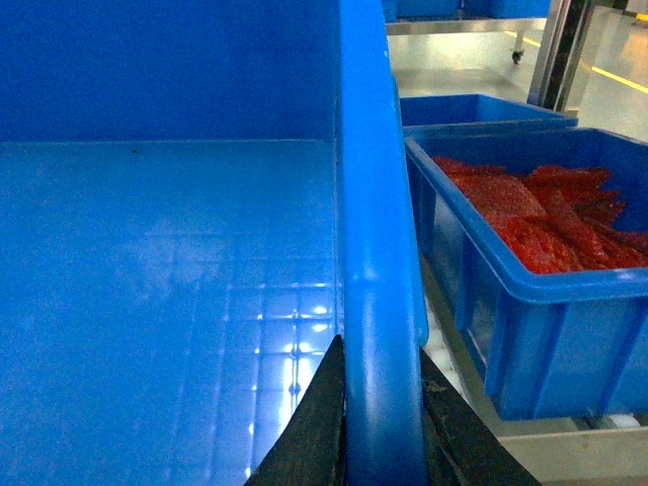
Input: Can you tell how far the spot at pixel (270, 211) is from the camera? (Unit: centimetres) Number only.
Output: 28.6
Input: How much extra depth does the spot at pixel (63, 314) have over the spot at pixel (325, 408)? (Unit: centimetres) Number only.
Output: 17.8
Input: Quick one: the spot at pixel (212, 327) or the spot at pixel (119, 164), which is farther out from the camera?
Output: spot at pixel (119, 164)
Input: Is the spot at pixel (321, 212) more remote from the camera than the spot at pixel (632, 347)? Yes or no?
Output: No.
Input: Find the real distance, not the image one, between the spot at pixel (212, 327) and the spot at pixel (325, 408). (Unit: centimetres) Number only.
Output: 18.8
